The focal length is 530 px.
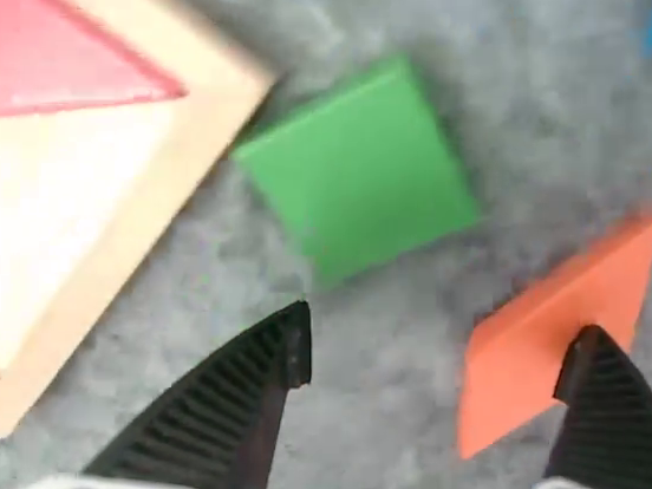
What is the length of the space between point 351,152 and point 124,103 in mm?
42

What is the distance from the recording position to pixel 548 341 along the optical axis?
0.116 metres

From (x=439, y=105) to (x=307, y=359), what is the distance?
0.061 metres

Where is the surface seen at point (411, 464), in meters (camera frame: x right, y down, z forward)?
(0.024, 0.062, 0.150)

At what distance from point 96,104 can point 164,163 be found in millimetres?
16

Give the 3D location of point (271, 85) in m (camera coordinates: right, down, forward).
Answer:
(-0.010, -0.029, 0.097)

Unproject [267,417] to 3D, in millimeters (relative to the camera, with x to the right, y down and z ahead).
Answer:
(-11, 32, 99)

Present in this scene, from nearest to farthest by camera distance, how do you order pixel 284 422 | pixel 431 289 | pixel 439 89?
pixel 439 89 < pixel 431 289 < pixel 284 422

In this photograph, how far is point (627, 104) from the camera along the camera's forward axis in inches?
3.84

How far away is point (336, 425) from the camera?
0.146 meters

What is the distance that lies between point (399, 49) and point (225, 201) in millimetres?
48

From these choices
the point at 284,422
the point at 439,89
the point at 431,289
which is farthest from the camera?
the point at 284,422

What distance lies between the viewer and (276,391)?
106 millimetres

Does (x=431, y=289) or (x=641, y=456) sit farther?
(x=431, y=289)

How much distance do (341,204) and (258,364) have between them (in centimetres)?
3.5

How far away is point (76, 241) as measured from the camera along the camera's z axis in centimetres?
12.2

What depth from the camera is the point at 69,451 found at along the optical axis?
16.2cm

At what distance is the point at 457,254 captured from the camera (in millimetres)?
117

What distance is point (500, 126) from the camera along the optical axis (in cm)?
10.2

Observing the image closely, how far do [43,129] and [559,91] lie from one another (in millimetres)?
101

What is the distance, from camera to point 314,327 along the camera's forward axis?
13.1cm
